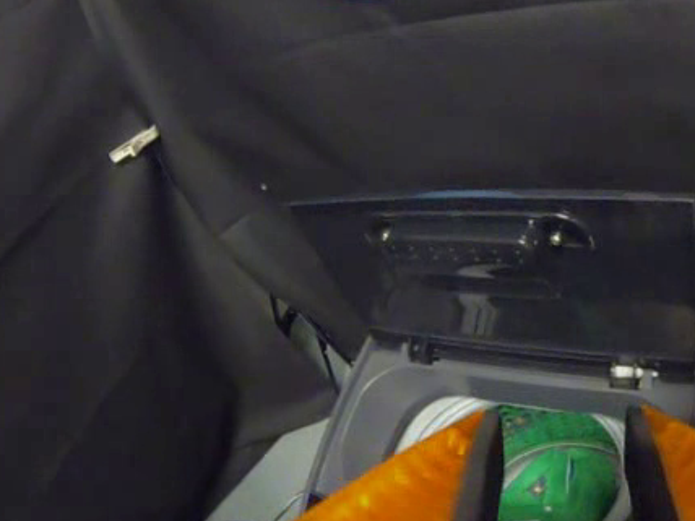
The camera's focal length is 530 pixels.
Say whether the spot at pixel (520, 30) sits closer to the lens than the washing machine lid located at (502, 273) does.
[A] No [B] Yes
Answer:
[A] No
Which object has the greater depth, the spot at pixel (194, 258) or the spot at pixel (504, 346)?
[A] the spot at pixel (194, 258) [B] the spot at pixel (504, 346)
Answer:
[A] the spot at pixel (194, 258)
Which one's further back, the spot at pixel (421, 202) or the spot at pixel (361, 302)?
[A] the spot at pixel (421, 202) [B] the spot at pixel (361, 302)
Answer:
[B] the spot at pixel (361, 302)
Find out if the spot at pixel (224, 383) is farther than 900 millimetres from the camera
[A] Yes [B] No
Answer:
[A] Yes
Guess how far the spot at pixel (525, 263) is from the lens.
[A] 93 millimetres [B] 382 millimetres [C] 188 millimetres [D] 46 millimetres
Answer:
[B] 382 millimetres
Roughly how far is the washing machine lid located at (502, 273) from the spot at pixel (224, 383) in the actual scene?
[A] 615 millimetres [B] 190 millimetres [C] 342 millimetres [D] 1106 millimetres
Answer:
[D] 1106 millimetres
